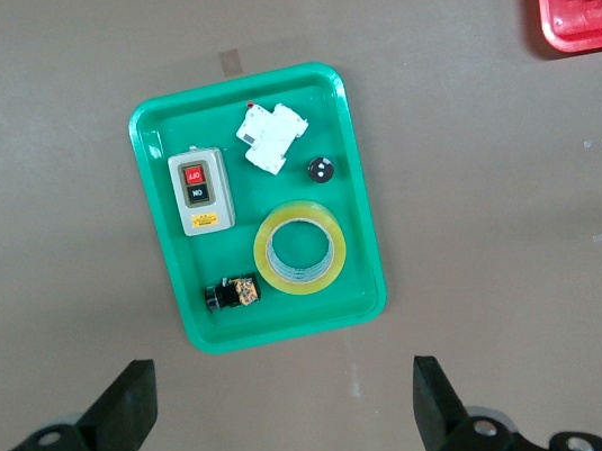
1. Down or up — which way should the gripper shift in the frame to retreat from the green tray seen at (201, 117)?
down
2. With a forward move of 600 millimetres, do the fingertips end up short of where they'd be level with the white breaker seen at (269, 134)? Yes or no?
no
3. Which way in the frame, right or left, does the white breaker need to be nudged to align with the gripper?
right
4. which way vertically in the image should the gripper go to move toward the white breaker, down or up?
up
